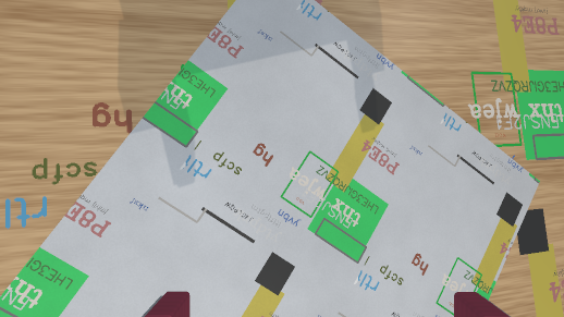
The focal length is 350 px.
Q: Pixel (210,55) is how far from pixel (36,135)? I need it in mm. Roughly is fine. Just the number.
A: 85
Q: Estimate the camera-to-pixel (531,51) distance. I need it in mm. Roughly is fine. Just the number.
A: 232
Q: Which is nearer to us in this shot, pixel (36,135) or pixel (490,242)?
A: pixel (36,135)
